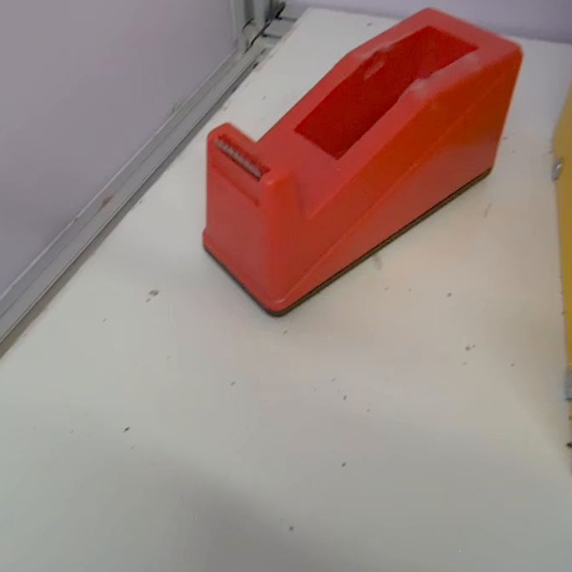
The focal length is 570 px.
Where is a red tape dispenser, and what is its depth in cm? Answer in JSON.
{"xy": [381, 145], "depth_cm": 24.8}
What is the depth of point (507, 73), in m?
0.267
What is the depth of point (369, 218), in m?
0.269
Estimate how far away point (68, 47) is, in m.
0.309
